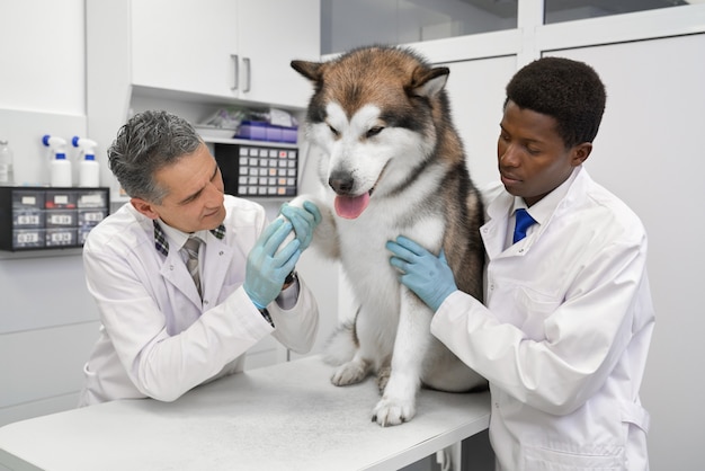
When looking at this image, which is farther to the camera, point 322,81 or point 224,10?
point 224,10

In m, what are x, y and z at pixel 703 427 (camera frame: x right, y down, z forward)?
(1.27, 0.69, 2.13)

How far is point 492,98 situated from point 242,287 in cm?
170

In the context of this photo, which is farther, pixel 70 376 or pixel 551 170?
pixel 70 376

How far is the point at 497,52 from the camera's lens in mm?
2578

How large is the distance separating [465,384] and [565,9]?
1.66 metres

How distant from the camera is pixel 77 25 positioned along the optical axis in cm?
275

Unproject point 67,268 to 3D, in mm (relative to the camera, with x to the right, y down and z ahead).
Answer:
(-1291, 150, 2666)

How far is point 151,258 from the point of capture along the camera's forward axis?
4.92ft

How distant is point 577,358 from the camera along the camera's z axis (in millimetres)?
1148

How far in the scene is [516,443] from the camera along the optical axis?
4.29ft

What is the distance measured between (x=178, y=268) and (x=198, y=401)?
0.33 m

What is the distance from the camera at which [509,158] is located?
126 cm

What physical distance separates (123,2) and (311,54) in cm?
116

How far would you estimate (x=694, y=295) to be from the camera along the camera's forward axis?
2135 millimetres

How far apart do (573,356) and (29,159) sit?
2.40 m

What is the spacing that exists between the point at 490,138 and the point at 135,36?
1643mm

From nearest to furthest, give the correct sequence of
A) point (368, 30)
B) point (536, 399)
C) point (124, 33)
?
point (536, 399)
point (124, 33)
point (368, 30)

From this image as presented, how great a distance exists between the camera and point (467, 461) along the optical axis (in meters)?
1.67

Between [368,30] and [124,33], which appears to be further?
[368,30]

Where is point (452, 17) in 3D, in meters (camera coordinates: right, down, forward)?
(0.47, -1.03, 2.79)

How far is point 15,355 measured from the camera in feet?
8.17

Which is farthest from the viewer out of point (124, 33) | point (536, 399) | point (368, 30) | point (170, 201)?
point (368, 30)
